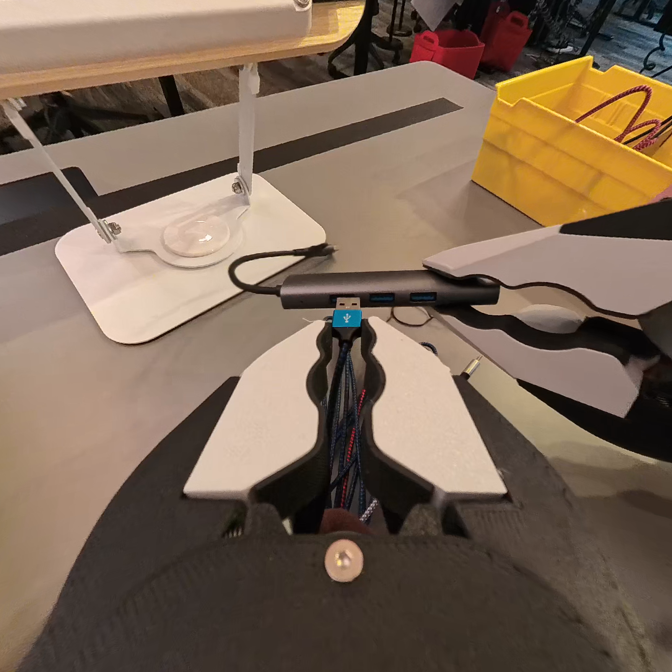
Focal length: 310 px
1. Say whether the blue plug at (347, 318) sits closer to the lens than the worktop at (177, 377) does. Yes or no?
yes
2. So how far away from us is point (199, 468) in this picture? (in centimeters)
6.7 centimeters
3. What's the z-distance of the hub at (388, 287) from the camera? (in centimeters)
15.6 centimeters
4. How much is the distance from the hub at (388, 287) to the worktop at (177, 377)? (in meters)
0.182 meters
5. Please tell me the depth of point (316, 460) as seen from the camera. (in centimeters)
6.9 centimeters
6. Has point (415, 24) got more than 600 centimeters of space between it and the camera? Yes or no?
no
